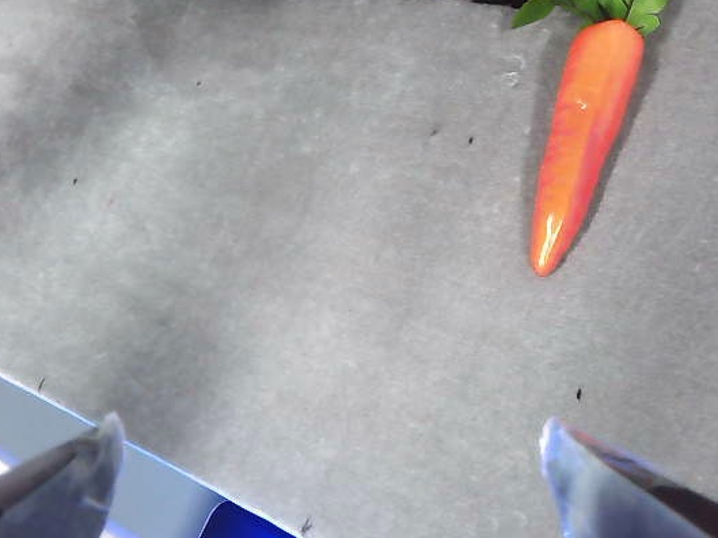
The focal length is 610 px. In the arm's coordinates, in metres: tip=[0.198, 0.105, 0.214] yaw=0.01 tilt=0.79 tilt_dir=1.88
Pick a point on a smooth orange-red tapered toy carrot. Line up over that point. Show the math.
Smooth orange-red tapered toy carrot: pixel (606, 52)
Going straight down, the gripper lands at: (448, 508)
Gap right in the picture: about 0.101 m
Gap up in the picture: about 0.225 m
Picture right, in the arm's axes = (cos(yaw), sin(yaw)) = (cos(0.01), sin(0.01)) = (1.000, 0.010)
Picture up, in the arm's axes = (-sin(yaw), cos(yaw)) = (-0.010, 1.000)
Move = gap right * picture right + gap up * picture up = 0.101 * (1.000, 0.010) + 0.225 * (-0.010, 1.000) = (0.099, 0.226) m
Target = tip + move = (0.198, 0.105) + (0.099, 0.226) = (0.297, 0.331) m
Distance to move = sqrt(0.099^2 + 0.226^2) = 0.247 m
Lined up before moving (within 0.02 m)? 0.247 >= 0.02, so no
